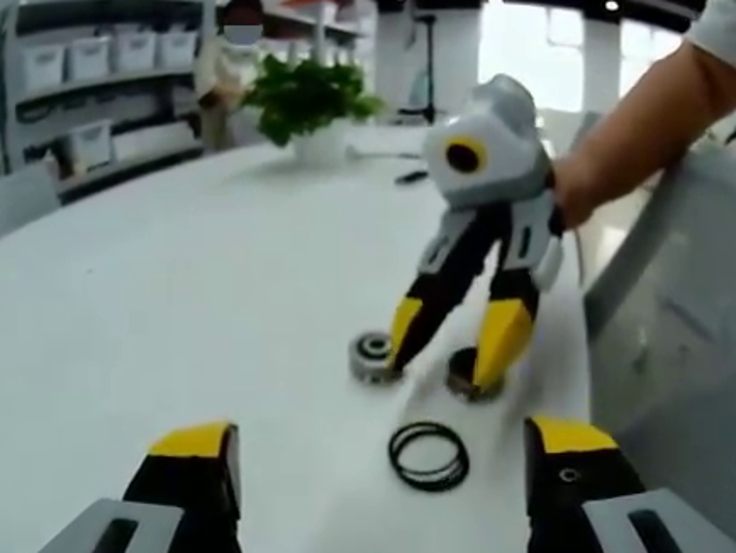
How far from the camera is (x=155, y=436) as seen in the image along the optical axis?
7.65 inches

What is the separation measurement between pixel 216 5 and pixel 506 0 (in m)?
4.012

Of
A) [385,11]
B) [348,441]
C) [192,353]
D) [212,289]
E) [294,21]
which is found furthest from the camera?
[385,11]

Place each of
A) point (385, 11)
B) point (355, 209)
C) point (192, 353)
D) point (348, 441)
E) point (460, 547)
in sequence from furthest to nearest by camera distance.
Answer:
1. point (385, 11)
2. point (355, 209)
3. point (192, 353)
4. point (348, 441)
5. point (460, 547)

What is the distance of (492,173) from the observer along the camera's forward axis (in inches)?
8.72

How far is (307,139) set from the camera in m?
0.853

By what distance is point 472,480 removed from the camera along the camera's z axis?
175mm

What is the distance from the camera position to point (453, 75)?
4359mm

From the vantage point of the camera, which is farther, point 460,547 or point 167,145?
point 167,145

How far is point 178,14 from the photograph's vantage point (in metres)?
1.854

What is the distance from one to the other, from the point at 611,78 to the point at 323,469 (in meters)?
5.467

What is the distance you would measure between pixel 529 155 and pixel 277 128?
2.451 ft

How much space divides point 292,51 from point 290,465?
3.661 meters

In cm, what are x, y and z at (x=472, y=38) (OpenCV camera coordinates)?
(144.7, -329.1, 405.0)

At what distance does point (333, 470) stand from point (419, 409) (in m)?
0.072

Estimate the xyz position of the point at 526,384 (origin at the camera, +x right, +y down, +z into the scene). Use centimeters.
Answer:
(11.6, 8.1, 23.9)

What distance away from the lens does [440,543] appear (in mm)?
143

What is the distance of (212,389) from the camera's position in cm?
23.9

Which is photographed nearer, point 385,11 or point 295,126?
point 295,126

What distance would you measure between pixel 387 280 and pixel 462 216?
136 millimetres

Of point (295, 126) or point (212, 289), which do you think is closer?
point (212, 289)

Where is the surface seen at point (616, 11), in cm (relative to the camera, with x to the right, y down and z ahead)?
(344.4, -361.0, 302.5)

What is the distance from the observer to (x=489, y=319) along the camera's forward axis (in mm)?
186
